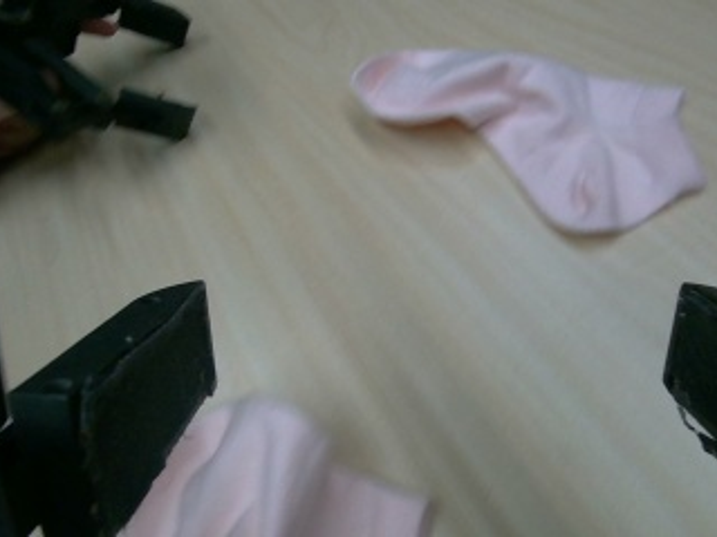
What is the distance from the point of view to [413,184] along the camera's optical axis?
242 mm

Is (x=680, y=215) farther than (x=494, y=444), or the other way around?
(x=680, y=215)

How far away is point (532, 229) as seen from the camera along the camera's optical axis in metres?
0.215

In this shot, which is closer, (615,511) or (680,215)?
(615,511)

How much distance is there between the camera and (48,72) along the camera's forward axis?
251 millimetres

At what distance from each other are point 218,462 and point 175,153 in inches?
7.57

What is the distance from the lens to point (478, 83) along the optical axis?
9.61 inches

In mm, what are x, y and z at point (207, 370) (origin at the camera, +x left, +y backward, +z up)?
(26, -88, -18)

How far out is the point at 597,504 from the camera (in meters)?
0.162

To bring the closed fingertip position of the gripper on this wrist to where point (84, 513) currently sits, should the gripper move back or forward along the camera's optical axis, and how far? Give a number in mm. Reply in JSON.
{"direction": "back", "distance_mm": 50}

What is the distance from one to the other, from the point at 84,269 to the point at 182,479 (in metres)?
0.135

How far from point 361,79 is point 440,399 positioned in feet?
0.552

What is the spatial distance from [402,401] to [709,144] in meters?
0.185

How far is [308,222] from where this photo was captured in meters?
0.246

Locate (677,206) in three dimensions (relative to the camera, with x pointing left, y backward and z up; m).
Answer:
(-0.141, -0.204, 0.027)

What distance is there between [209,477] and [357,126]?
0.616ft

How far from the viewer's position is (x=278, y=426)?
0.159m

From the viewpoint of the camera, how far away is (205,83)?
0.318 m

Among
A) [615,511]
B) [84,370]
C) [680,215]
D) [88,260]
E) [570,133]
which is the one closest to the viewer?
[84,370]

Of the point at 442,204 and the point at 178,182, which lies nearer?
the point at 442,204

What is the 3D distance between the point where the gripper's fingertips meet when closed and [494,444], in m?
0.096

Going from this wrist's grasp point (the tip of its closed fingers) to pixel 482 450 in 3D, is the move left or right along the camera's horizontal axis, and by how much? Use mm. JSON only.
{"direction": "right", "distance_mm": 30}

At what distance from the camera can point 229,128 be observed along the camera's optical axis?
0.963 feet

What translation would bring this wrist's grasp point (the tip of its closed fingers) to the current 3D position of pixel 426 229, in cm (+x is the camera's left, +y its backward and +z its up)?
(-1.5, -11.6, 2.5)

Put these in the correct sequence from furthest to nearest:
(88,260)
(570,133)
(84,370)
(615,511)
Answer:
(88,260), (570,133), (615,511), (84,370)

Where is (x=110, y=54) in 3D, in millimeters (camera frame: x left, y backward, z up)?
(175, -357, 152)
